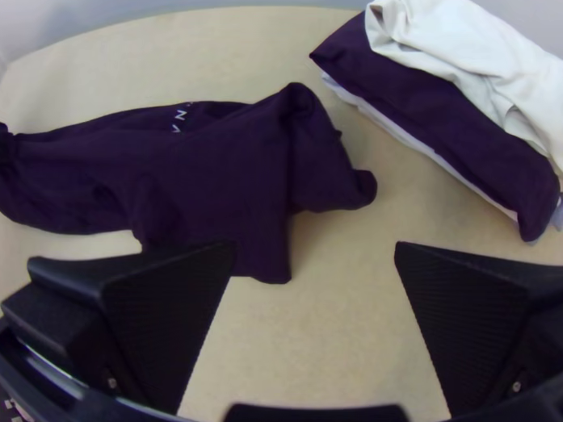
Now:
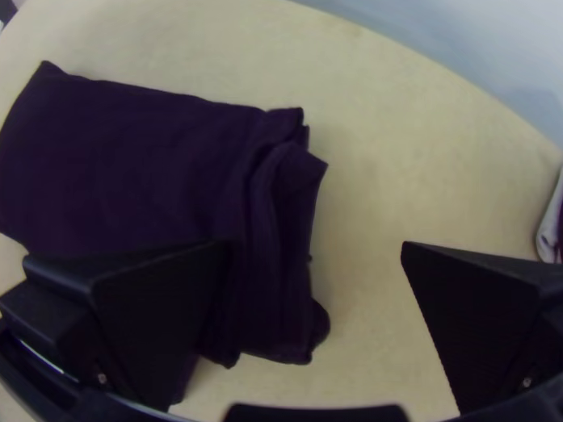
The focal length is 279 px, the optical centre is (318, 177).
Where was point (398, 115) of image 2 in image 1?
[189, 52]
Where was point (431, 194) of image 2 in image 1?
[209, 86]
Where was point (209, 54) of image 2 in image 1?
[95, 69]
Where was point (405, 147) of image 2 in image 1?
[191, 67]
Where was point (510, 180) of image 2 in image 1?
[297, 54]
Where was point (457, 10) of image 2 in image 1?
out of view
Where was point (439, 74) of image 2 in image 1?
[229, 13]
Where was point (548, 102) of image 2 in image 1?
out of view
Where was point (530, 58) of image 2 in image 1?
out of view
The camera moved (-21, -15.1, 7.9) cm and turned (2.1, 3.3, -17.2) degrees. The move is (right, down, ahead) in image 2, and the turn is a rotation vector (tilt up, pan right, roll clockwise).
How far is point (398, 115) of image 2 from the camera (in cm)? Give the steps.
Match in image 1: (189, 52)
Lens distortion: too large to triangulate
Depth ≈ 24.1 cm
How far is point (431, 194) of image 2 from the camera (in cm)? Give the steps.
Match in image 1: (209, 86)
Lens distortion: too large to triangulate
Depth ≈ 22.5 cm
